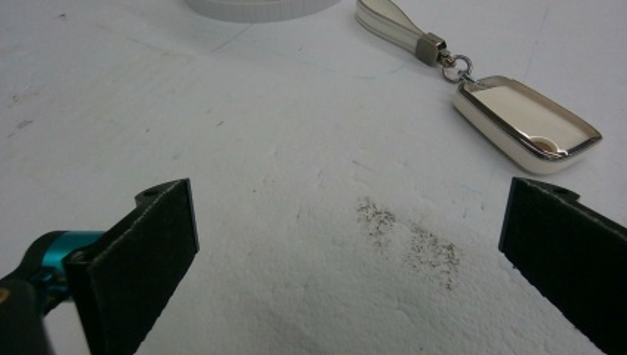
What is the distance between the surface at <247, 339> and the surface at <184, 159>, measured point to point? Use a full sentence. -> The distance separating the surface at <247, 339> and the surface at <184, 159> is roughly 10.2 cm.
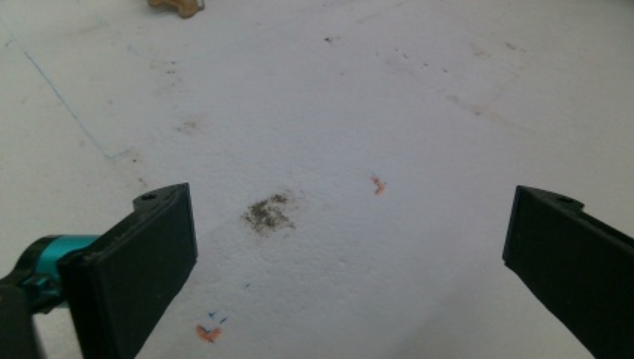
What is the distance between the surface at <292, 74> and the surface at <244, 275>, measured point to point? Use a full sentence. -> The distance separating the surface at <292, 74> and the surface at <244, 275> is roughly 14.1 cm.
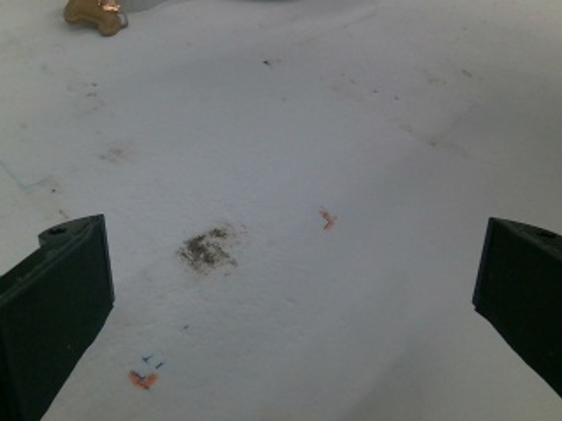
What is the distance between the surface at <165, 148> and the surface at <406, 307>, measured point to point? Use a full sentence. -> The distance separating the surface at <165, 148> and the surface at <406, 307> is roughly 13.6 cm.
